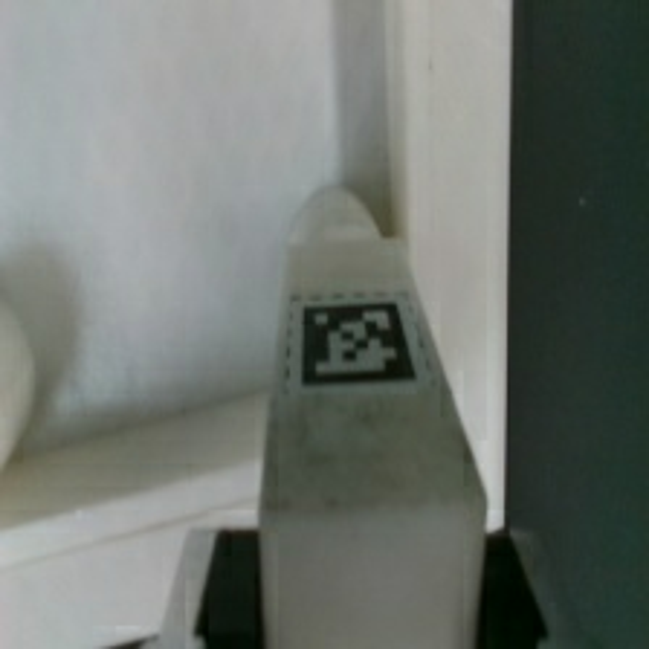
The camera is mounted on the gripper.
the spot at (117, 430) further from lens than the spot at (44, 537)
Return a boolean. True
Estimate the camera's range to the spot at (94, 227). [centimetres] 14 cm.
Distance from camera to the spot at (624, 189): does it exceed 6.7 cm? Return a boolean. True
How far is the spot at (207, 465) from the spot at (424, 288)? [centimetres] 7 cm.
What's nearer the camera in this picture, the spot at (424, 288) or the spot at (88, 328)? The spot at (424, 288).
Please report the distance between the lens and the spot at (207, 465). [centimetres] 14 cm.
